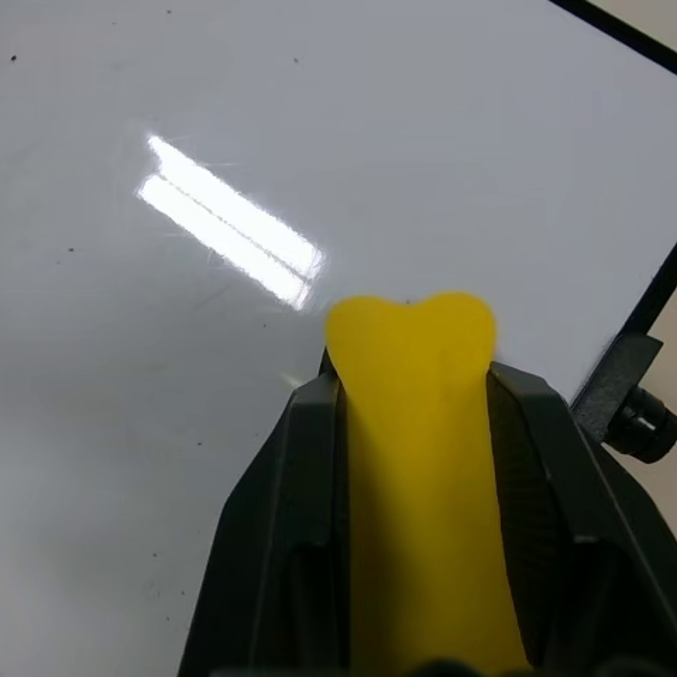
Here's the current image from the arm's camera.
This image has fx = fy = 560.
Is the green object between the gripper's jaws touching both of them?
The object there is yellow, not green.
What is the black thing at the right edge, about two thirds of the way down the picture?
It is a black knob attached to a clamp-like piece on the dark edge of the white board.
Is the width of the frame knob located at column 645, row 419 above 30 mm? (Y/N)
N
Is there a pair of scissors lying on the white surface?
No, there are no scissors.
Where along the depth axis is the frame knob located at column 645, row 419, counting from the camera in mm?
108 mm
